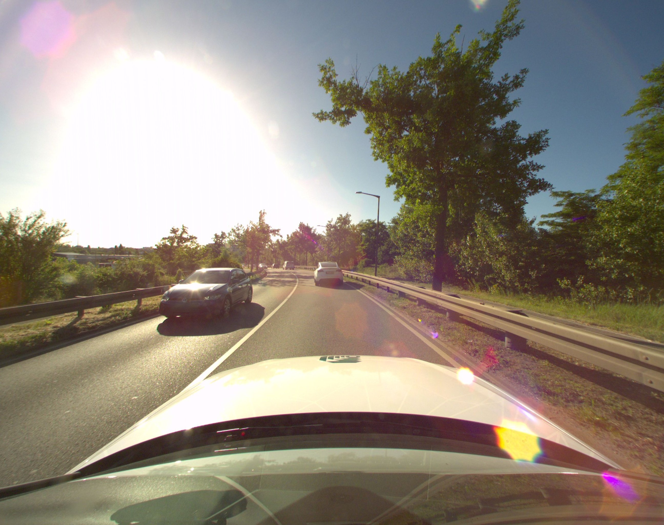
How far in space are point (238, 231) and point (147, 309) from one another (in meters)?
21.1

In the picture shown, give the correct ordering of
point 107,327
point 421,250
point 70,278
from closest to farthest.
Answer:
point 107,327 < point 70,278 < point 421,250

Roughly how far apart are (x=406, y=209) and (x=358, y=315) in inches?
571

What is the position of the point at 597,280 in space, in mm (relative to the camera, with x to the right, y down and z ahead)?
(10232, 752, 9751)

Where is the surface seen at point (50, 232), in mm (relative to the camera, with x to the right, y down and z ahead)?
(-10413, -1025, 9042)

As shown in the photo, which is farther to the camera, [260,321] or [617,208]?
[617,208]

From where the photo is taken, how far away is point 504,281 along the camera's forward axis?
12537mm

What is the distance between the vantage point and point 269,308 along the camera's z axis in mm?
8376

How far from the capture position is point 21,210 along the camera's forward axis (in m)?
7.91

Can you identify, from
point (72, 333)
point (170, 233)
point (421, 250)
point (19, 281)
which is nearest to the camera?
point (72, 333)

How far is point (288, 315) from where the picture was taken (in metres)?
7.09

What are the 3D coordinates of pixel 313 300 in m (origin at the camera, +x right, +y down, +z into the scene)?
(-0.91, 1.58, 10.03)

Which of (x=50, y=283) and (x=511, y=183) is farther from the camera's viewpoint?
(x=50, y=283)

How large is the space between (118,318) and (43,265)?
488 cm

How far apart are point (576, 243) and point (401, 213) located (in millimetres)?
11250

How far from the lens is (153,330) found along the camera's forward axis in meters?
5.80

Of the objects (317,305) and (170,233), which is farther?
(170,233)

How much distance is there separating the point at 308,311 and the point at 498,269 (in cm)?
952

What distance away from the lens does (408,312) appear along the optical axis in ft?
22.5

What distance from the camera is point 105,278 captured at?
472 inches

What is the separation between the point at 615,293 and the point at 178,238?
40.3 metres

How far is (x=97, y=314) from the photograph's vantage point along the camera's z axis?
6.49 meters

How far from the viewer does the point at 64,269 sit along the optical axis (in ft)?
30.0
